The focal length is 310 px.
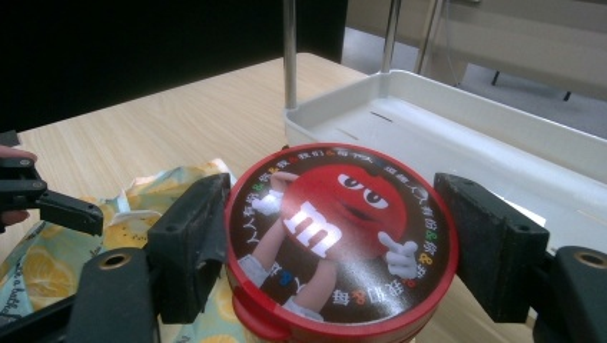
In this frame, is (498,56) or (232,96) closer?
(232,96)

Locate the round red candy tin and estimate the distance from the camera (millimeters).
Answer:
(341, 239), 81 millimeters

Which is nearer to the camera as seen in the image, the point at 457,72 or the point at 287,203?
the point at 287,203

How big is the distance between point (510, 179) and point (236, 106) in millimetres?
381

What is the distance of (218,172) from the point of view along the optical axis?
225 millimetres

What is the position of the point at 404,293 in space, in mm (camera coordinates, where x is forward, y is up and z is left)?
(72, -28, -23)

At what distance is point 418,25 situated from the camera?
158.1 centimetres

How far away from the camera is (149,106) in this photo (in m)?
0.489

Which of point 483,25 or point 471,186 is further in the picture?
point 483,25

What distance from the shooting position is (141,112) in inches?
18.69

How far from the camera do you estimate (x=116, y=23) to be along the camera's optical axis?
27.68 inches

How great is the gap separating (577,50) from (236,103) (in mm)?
1425

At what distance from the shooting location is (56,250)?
8.57 inches

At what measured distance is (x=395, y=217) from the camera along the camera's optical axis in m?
0.087

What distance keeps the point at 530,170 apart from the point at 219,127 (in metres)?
0.382

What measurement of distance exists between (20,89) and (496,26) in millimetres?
1670

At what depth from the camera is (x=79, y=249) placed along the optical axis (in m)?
0.228

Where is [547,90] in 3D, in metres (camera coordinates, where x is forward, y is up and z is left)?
(1.929, 0.504, -1.529)
